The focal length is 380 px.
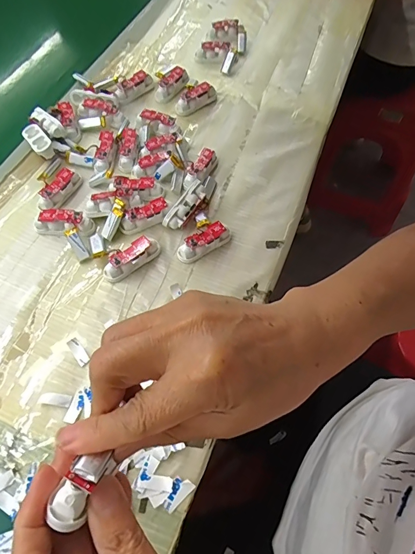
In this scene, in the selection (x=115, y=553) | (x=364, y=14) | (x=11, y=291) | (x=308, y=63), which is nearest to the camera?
(x=115, y=553)

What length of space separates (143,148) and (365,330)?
1.100 feet

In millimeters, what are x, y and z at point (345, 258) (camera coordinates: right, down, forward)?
(464, -60, 1280)

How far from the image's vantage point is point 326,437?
43.2cm

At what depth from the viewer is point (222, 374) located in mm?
167

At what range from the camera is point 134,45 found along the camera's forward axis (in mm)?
575

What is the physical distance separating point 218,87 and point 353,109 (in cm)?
92.3

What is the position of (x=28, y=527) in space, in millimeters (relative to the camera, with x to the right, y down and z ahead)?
(-81, 113, 172)

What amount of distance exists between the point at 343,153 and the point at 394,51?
0.526 m

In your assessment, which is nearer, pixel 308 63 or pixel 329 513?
pixel 329 513

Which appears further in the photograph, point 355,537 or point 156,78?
point 156,78

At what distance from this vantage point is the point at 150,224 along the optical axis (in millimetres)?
415

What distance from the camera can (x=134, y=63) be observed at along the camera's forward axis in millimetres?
546

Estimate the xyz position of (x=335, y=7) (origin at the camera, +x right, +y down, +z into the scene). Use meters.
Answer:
(0.214, -0.453, 0.641)

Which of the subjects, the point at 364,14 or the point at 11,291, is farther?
the point at 364,14

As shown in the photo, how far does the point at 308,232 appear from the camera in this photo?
128.7 cm

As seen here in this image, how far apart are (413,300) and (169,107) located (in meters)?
0.408

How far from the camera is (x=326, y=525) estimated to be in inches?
13.18

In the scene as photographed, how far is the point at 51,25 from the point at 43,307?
1621 millimetres

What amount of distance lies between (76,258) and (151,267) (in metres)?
0.078

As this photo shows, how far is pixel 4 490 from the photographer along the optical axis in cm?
29.4

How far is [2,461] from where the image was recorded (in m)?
0.302

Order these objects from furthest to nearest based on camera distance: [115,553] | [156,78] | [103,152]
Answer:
[156,78]
[103,152]
[115,553]
